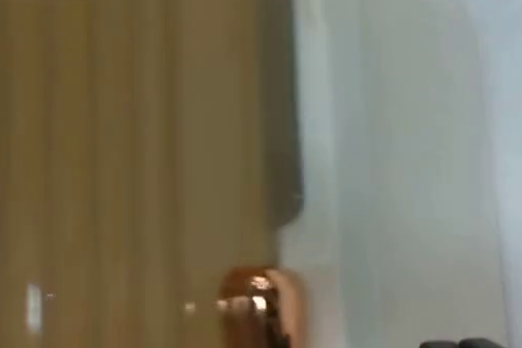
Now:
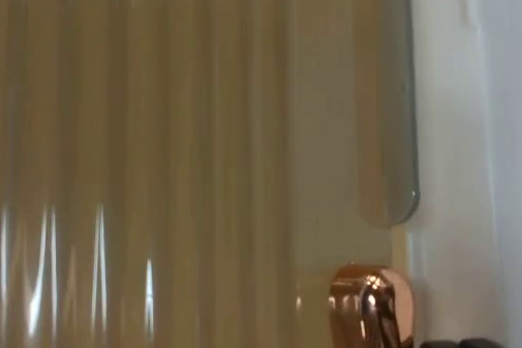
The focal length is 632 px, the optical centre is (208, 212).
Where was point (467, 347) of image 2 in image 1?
on the gripper
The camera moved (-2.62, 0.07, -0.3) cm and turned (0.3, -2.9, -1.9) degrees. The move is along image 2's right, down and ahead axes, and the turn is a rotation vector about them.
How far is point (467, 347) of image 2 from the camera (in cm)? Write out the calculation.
In image 1: it moves with the camera, so can't triangulate
Estimated depth: about 11.4 cm
